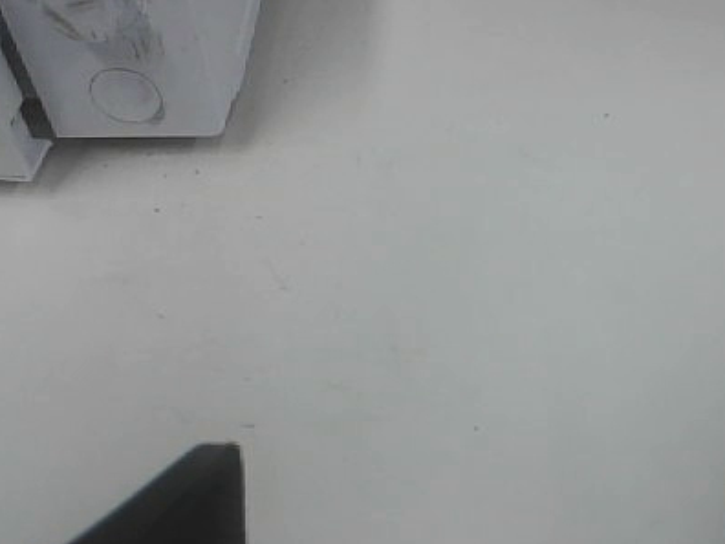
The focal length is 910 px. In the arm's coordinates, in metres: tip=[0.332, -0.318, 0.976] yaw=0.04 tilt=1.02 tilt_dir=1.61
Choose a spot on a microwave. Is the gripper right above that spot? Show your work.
Microwave: at (123, 30)
Where the gripper would land: below the picture
Gap right in the picture ≈ -0.175 m
Gap up in the picture ≈ 0.329 m
Picture right, in the arm's axes = (cos(yaw), sin(yaw)) = (cos(0.04), sin(0.04)) = (0.999, 0.040)
Picture up, in the arm's axes = (-sin(yaw), cos(yaw)) = (-0.040, 0.999)
Move = gap right × picture right + gap up × picture up = -0.175 × (0.999, 0.040) + 0.329 × (-0.040, 0.999) = (-0.188, 0.322) m
New position = tip + move = (0.332, -0.318) + (-0.188, 0.322) = (0.144, 0.004) m
Distance to move = √((-0.188)² + 0.322²) = 0.373 m
Lined up (within 0.02 m)? 0.373 ≥ 0.02, so no
